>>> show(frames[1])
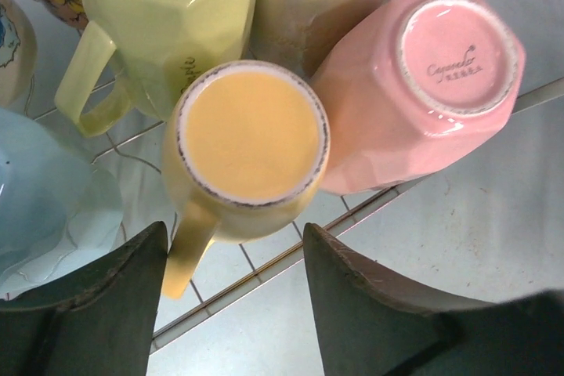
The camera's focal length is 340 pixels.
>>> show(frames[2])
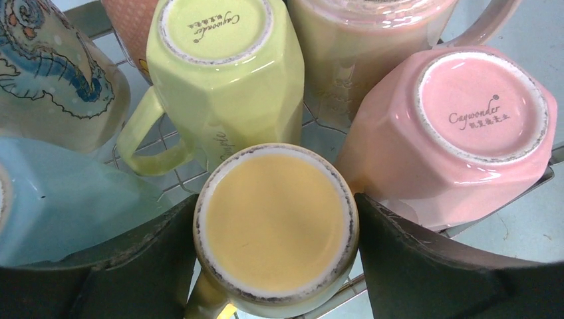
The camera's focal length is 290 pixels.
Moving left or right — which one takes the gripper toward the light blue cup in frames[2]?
left

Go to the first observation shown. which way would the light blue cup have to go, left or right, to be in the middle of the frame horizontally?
right

